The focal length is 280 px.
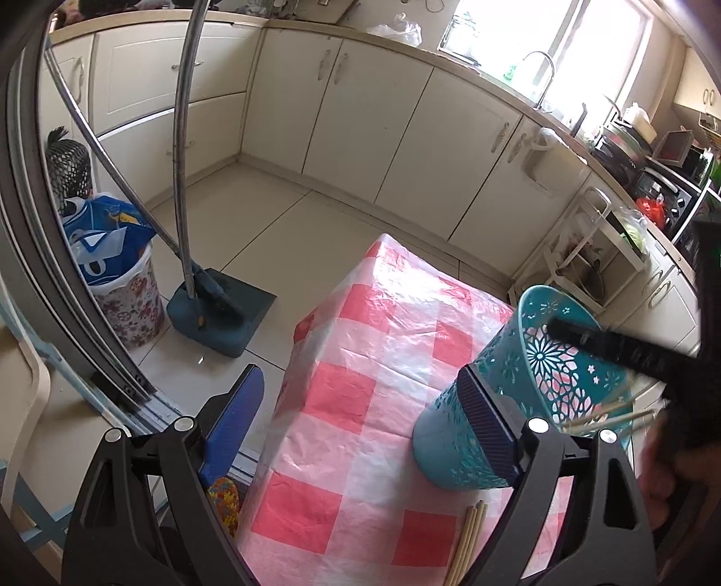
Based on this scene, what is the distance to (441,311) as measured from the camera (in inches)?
13.56

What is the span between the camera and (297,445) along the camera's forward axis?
0.619 feet

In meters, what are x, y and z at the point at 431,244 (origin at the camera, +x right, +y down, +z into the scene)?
(0.335, -0.221, 1.238)

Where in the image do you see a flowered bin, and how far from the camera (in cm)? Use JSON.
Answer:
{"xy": [130, 307], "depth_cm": 45.0}

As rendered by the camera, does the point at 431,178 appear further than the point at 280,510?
Yes

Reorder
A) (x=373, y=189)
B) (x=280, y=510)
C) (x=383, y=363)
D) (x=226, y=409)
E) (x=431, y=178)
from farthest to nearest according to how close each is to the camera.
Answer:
(x=373, y=189)
(x=431, y=178)
(x=383, y=363)
(x=280, y=510)
(x=226, y=409)

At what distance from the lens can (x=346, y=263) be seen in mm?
1005

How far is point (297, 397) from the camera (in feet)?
0.742

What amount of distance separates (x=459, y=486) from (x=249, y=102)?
144.7cm

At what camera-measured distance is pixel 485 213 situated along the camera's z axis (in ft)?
3.427

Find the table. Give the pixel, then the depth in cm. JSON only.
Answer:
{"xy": [369, 405], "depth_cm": 23.2}

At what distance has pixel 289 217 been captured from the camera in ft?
3.503

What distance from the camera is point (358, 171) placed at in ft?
3.644

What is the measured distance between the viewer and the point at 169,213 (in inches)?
34.56

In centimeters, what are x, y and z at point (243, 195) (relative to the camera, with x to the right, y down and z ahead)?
(-49.9, -41.9, 107.2)

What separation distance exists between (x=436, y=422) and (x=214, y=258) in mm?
855

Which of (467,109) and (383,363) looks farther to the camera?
(467,109)

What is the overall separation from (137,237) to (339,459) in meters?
0.534

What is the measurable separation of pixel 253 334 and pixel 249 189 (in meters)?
0.752

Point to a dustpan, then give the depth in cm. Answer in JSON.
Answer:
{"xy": [221, 316], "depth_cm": 61.1}
